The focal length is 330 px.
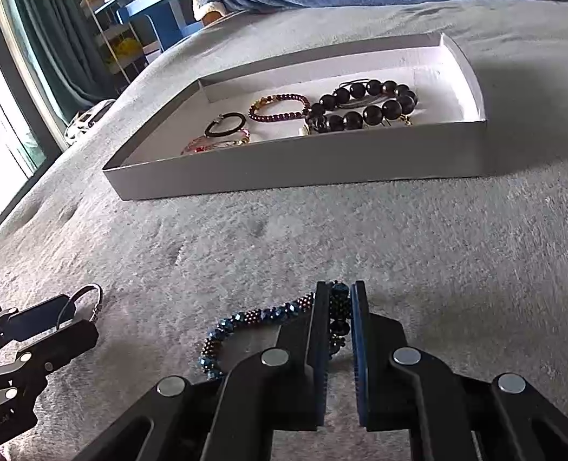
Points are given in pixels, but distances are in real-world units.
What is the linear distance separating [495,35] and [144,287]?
50.8cm

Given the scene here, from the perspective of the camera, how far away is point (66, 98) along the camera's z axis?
1.561 meters

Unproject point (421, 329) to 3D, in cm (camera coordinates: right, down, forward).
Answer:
(5.3, 4.0, 12.0)

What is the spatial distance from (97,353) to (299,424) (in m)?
0.157

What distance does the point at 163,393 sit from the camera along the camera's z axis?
0.225ft

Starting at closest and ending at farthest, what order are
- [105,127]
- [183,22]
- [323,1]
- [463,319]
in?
1. [463,319]
2. [105,127]
3. [323,1]
4. [183,22]

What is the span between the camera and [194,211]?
232 millimetres

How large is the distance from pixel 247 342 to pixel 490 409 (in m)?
0.106

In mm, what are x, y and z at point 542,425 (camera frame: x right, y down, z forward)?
(52, 43, 46)

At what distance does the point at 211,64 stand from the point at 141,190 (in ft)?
1.378

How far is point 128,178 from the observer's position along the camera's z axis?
0.251m

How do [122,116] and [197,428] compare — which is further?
[122,116]

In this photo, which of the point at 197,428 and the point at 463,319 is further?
the point at 463,319

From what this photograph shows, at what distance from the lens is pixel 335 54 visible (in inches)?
12.23

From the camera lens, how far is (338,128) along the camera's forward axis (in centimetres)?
23.0

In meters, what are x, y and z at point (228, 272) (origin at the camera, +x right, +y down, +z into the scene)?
(-0.030, 0.023, 0.178)

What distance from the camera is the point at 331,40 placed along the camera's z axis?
1.509ft

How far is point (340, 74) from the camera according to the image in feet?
1.057

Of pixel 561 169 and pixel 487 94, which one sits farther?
pixel 487 94

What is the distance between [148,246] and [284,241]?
106 mm

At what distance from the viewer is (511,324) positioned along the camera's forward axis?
0.104 meters

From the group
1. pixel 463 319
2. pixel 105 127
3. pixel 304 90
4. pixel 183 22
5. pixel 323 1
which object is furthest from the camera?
pixel 183 22

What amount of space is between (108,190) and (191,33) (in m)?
1.835
